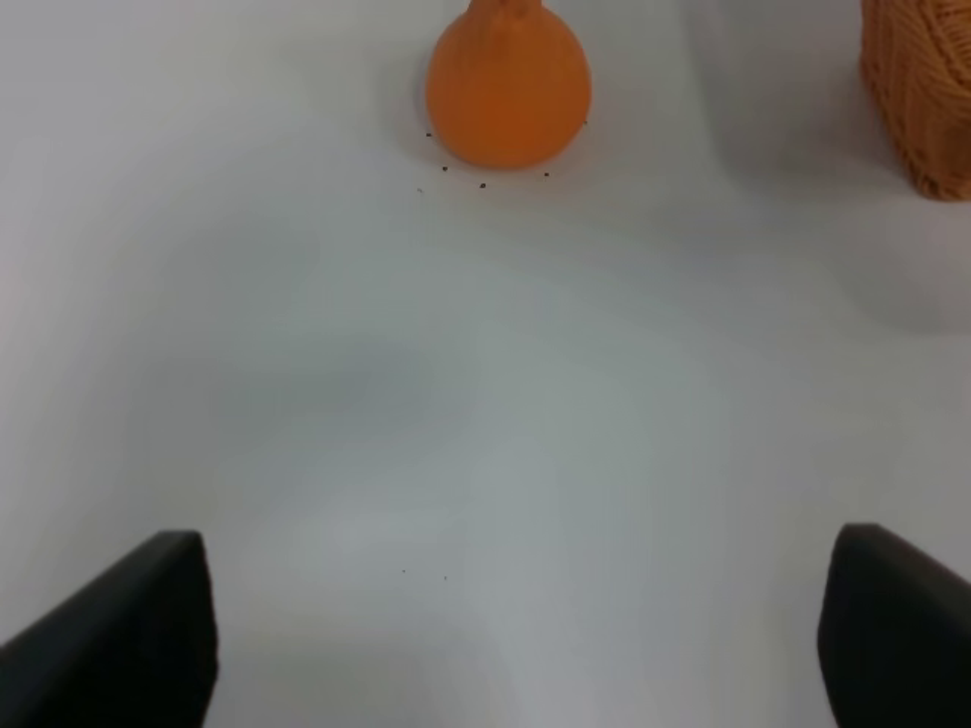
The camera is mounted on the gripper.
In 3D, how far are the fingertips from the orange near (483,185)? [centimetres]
37.4 cm
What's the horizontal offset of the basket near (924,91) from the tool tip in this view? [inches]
7.1 in to the right
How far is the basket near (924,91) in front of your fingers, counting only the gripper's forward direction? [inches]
12.0 in
